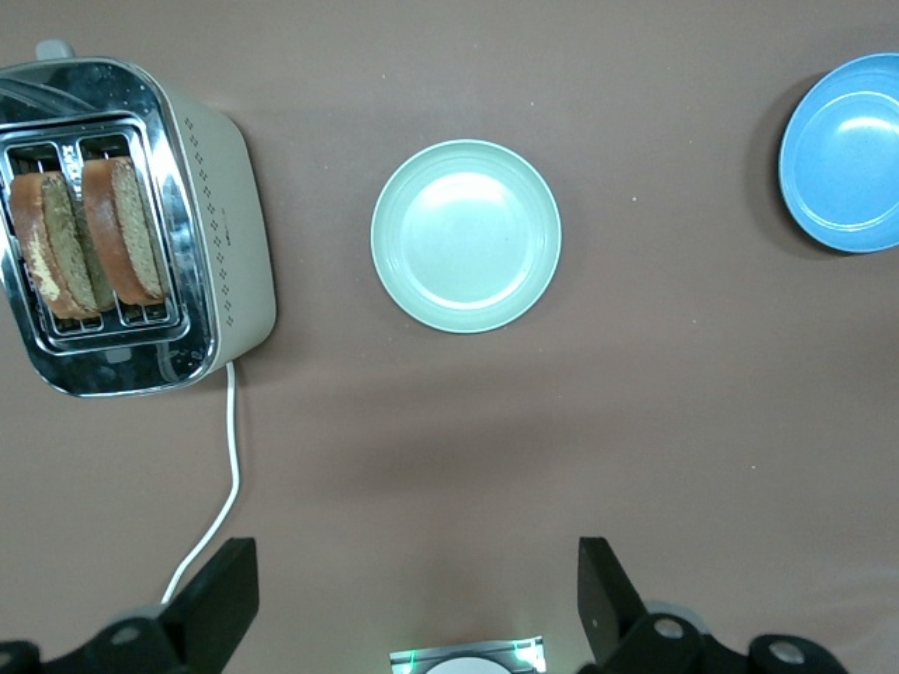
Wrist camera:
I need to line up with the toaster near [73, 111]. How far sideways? 0.262 meters to the left
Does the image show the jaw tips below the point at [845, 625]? Nope
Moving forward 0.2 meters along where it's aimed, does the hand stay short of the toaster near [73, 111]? Yep
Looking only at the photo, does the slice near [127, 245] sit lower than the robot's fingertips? Nope
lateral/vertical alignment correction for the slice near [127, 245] 0.217 meters to the left, then 0.111 meters up
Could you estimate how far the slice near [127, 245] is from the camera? Roughly 0.374 meters
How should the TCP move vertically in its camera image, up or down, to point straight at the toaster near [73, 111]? Up
